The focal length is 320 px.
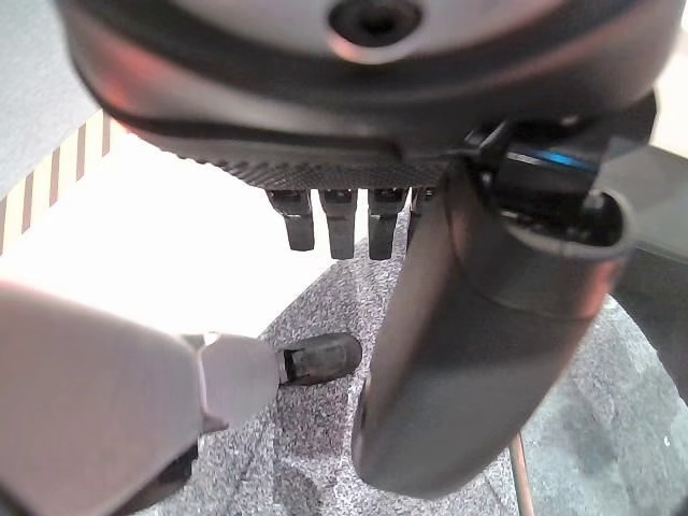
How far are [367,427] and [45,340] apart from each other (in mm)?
98

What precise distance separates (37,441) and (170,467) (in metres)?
0.08

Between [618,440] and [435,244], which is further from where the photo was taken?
[618,440]

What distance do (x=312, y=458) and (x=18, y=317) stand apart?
1.556ft

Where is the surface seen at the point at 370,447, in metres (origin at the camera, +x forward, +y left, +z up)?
(0.090, -0.003, -0.048)

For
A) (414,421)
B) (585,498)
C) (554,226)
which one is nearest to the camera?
(554,226)

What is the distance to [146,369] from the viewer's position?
0.459ft

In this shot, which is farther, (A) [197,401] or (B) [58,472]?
(A) [197,401]

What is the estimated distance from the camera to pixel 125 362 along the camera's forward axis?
128 millimetres

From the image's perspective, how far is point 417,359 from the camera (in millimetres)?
69

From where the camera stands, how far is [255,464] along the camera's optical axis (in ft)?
1.58

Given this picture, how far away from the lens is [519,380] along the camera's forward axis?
64 mm

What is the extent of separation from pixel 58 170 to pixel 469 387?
2.544 ft

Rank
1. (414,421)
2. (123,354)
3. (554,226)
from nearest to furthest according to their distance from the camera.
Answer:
(554,226) → (414,421) → (123,354)

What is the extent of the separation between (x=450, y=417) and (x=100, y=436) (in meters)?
0.12

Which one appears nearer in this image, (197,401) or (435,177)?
(435,177)

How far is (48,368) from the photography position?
96mm

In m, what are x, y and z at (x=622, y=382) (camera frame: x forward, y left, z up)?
(0.523, -0.423, -0.177)

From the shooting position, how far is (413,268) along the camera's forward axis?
0.246ft

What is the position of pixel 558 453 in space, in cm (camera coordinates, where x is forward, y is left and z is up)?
(50.1, -30.5, -27.8)

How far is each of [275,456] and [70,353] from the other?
17.93 inches

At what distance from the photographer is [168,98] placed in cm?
5.1

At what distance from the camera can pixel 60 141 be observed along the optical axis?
57.9 centimetres
